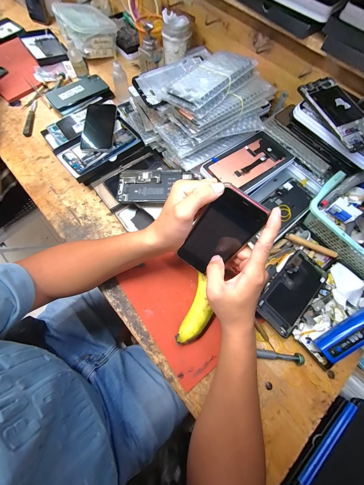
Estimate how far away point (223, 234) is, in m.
0.275
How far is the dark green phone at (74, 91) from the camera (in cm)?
51.3
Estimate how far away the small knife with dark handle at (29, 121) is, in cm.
49.9
